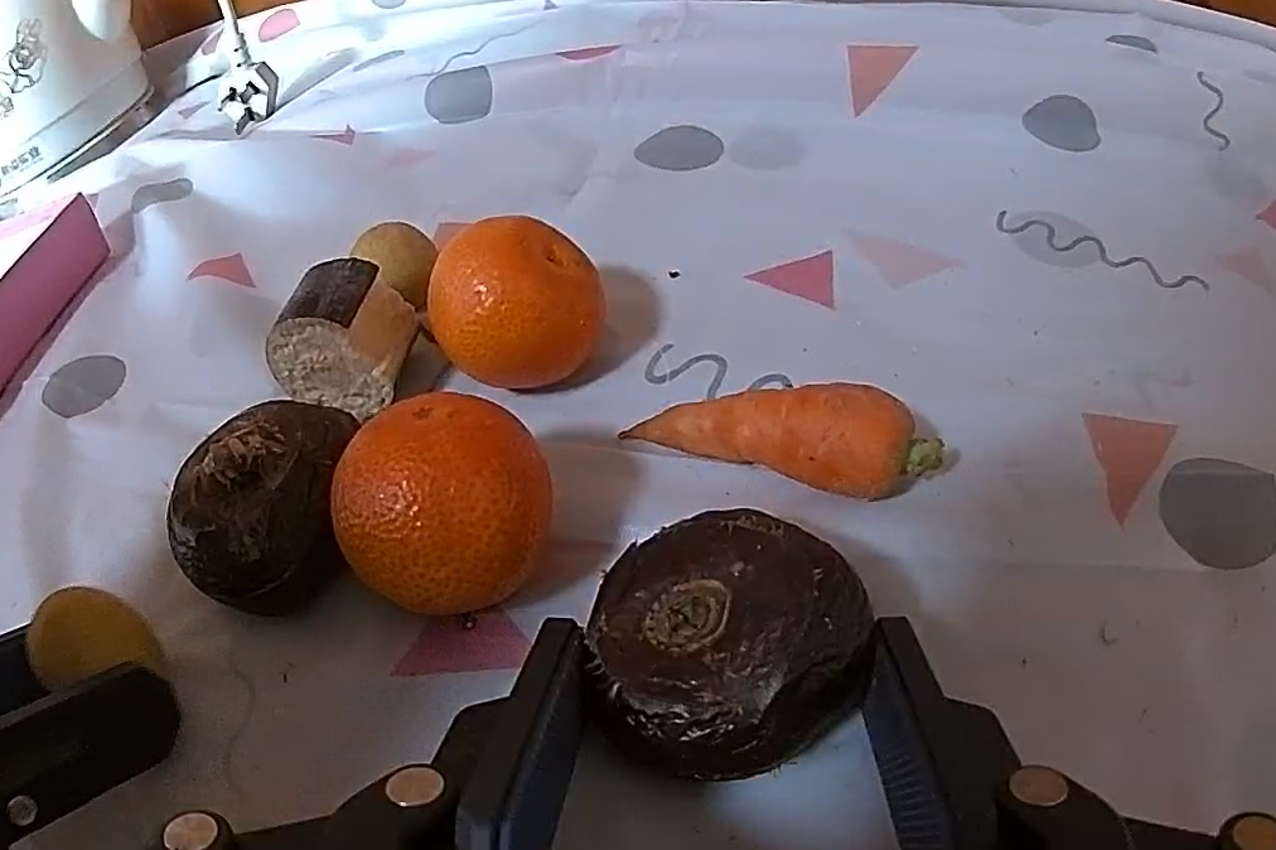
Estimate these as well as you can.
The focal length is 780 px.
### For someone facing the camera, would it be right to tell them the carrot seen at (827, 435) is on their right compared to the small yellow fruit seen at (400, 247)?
no

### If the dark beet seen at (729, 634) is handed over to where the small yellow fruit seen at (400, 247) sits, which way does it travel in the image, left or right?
left

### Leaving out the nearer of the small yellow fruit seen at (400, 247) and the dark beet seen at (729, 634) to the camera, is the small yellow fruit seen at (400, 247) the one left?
yes

